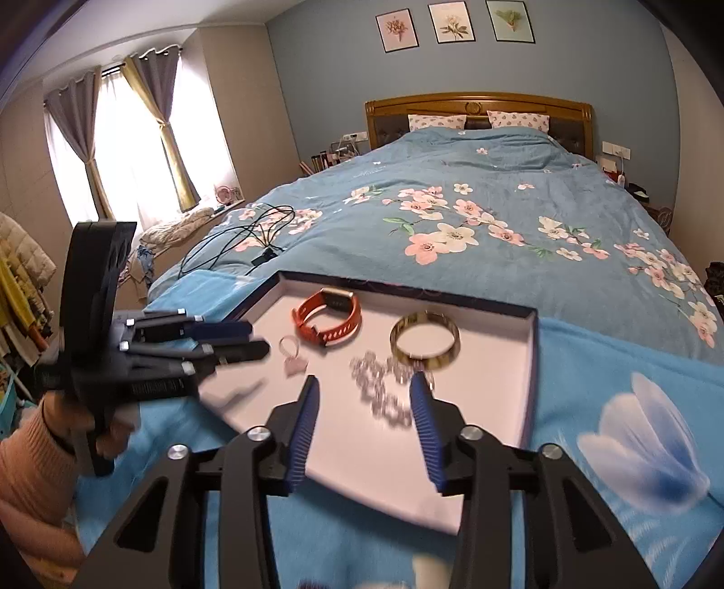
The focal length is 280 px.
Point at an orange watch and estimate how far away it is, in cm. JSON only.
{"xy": [338, 299], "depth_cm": 28.7}
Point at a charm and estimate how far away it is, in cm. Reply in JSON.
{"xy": [295, 364], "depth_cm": 24.9}
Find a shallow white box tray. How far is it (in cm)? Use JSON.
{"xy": [373, 463], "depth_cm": 16.8}
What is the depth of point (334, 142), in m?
2.292
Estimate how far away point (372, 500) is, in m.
0.148
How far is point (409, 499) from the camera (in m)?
0.144
